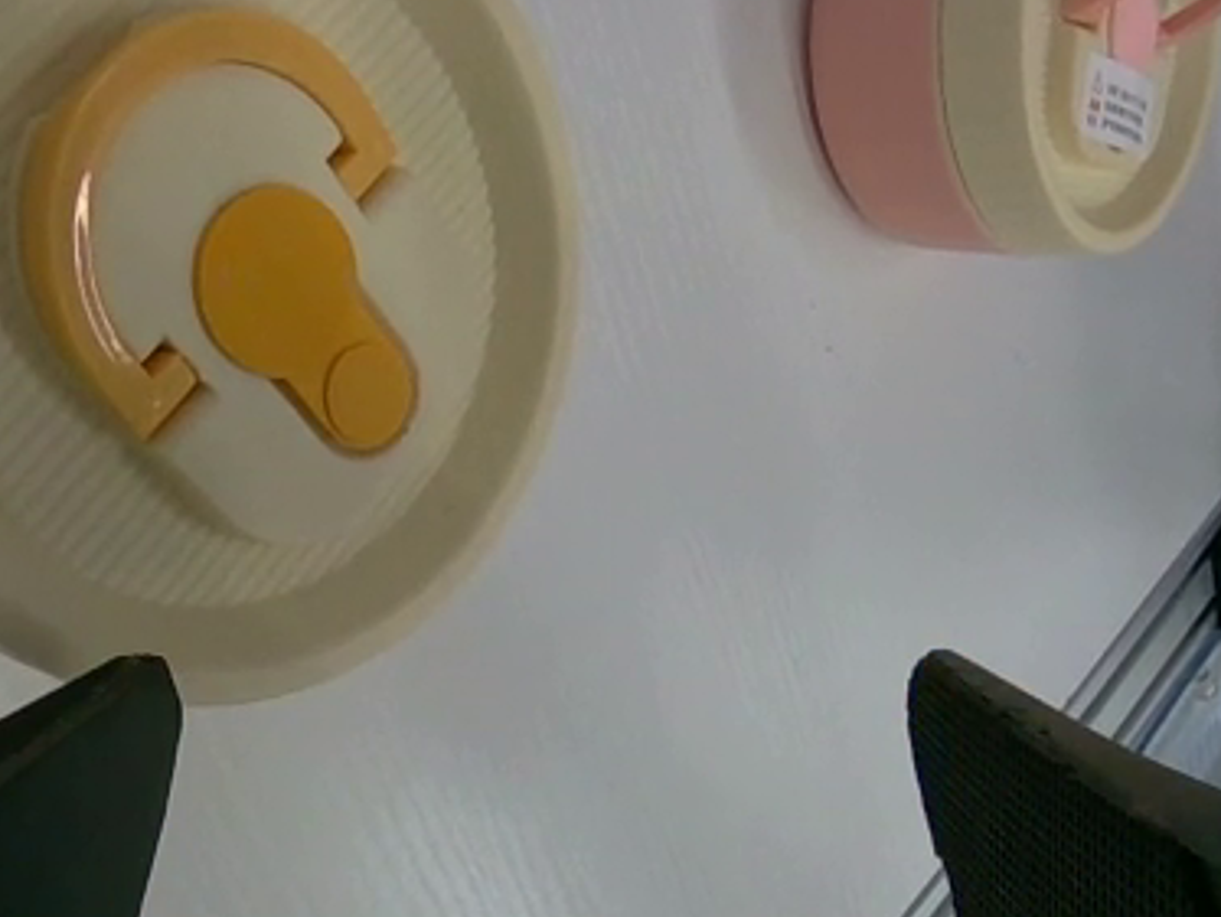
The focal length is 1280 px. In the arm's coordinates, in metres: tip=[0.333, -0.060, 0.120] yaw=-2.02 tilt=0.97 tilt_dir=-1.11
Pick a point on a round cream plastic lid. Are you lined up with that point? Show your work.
Round cream plastic lid: at (138, 259)
Spot straight below the gripper: (324, 620)
Gap right in the image ≈ -0.029 m
Gap up in the image ≈ 0.049 m
Image right, in the arm's axes = (cos(yaw), sin(yaw)) = (cos(-2.02), sin(-2.02)) = (-0.434, -0.901)
Image up, in the arm's axes = (-sin(yaw), cos(yaw)) = (0.901, -0.434)
Move = gap right * image right + gap up * image up = -0.029 * (-0.434, -0.901) + 0.049 * (0.901, -0.434) = (0.057, 0.005) m
Goal = tip + move = (0.333, -0.060) + (0.057, 0.005) = (0.390, -0.055) m
Length of the move = sqrt(0.057^2 + 0.005^2) = 0.057 m
Lined up (within 0.02 m)? 0.057 >= 0.02, so no
